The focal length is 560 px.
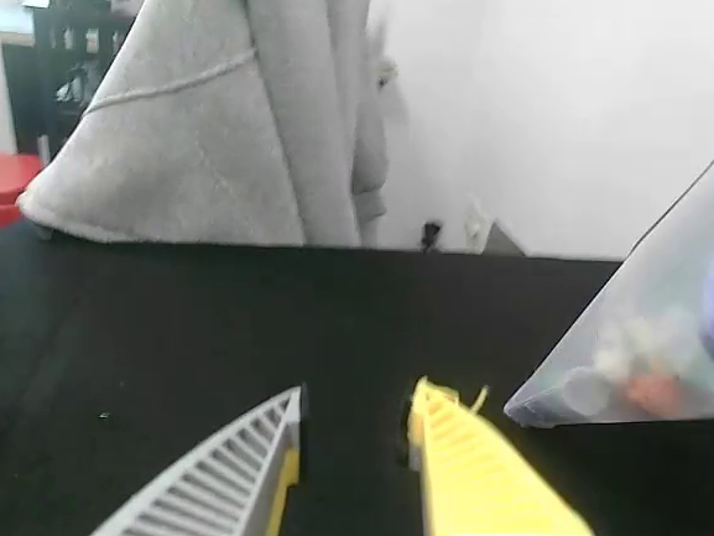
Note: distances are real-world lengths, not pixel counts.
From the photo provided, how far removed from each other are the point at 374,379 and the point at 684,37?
2.973 feet

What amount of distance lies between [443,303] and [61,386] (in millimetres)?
262

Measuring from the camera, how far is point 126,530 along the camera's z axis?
7.9 centimetres

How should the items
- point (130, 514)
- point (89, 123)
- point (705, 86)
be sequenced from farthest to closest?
point (705, 86) → point (89, 123) → point (130, 514)

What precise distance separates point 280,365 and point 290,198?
21.2 cm

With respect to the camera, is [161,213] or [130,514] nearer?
[130,514]

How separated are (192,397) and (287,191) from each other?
0.797ft

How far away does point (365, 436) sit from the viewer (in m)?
0.310

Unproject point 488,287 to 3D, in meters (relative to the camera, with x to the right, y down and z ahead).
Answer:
(0.105, 0.016, 0.456)

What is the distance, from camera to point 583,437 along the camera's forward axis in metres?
0.328

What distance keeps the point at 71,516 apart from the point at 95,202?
0.268 m

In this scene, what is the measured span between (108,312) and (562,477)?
0.297 metres

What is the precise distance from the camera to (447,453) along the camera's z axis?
0.104 m

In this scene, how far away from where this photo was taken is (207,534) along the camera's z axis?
81mm

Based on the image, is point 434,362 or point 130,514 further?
point 434,362

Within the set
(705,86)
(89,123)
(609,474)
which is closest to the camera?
(609,474)

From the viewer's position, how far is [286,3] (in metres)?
0.434

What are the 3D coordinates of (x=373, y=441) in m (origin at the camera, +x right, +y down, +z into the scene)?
(0.009, 0.094, 0.308)

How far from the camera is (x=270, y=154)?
0.482 meters

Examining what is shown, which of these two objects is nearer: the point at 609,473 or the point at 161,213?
the point at 609,473

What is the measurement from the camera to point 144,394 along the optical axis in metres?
0.320

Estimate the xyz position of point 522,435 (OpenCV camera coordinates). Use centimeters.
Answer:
(9.3, 9.4, 32.4)

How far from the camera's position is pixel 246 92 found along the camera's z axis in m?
0.448
